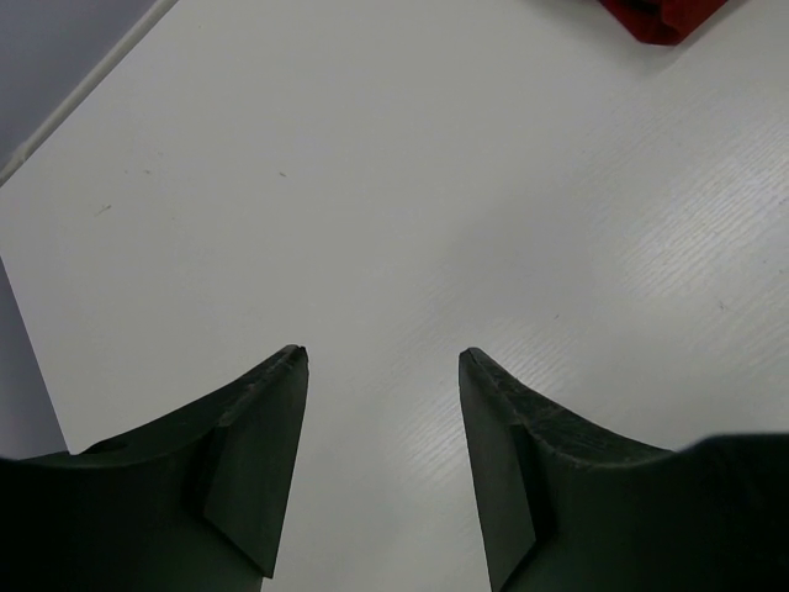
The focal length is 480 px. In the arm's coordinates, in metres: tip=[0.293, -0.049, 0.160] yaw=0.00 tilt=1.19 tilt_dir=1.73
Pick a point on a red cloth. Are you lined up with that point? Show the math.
Red cloth: at (656, 21)
Spot straight below the gripper: (483, 393)
Error right in the picture ≈ 0.118 m
Error up in the picture ≈ 0.209 m
Picture right, in the arm's axes = (cos(yaw), sin(yaw)) = (cos(0.00), sin(0.00)) = (1.000, 0.000)
Picture up, in the arm's axes = (-sin(yaw), cos(yaw)) = (0.000, 1.000)
Move = error right × picture right + error up × picture up = 0.118 × (1.000, 0.000) + 0.209 × (0.000, 1.000) = (0.118, 0.209) m
Goal = tip + move = (0.293, -0.049) + (0.118, 0.209) = (0.411, 0.160) m
Distance to move = √(0.118² + 0.209²) = 0.240 m
Lined up (within 0.02 m)? 0.240 ≥ 0.02, so no
